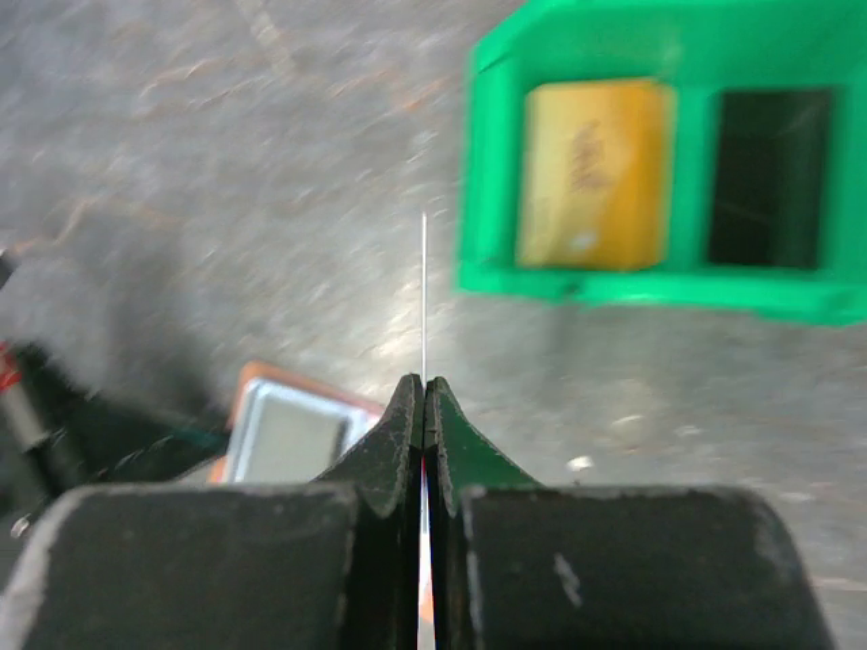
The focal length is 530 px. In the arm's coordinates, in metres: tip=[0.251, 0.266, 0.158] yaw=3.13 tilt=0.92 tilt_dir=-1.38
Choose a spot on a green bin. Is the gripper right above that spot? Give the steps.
Green bin: pixel (741, 61)
Spot straight below the gripper: (493, 362)
Offset right in the picture ≈ 0.118 m
Offset up in the picture ≈ 0.140 m
Picture right, in the arm's axes = (cos(yaw), sin(yaw)) = (cos(3.13), sin(3.13)) = (-1.000, 0.012)
Picture up, in the arm's axes = (-sin(yaw), cos(yaw)) = (-0.012, -1.000)
Move = offset right × picture right + offset up × picture up = 0.118 × (-1.000, 0.012) + 0.140 × (-0.012, -1.000) = (-0.120, -0.139) m
Goal = tip + move = (0.251, 0.266) + (-0.120, -0.139) = (0.131, 0.127) m
Distance to move = √((-0.120)² + (-0.139)²) = 0.184 m
Lined up (within 0.02 m)? 0.184 ≥ 0.02, so no
